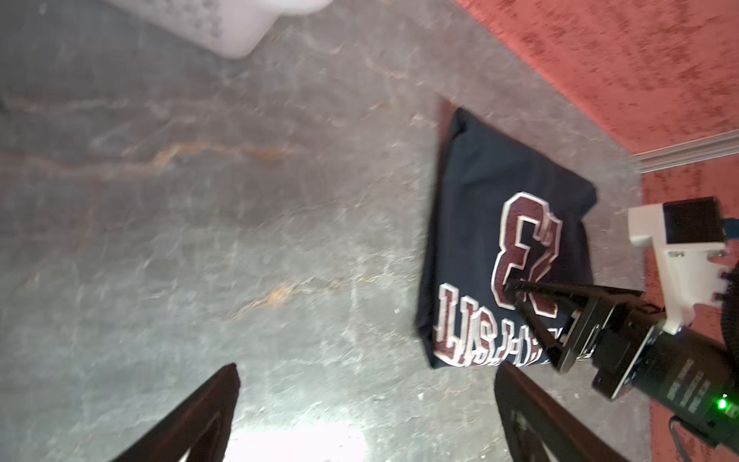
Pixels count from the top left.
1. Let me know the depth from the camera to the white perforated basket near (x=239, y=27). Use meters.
It's 0.152 m away.
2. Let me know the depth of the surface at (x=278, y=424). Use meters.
It's 0.185 m away.
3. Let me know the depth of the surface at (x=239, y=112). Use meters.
It's 0.192 m away.
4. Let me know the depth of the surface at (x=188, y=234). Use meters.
It's 0.170 m away.
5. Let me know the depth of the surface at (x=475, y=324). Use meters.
It's 0.245 m away.
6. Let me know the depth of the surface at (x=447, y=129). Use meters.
It's 0.295 m away.
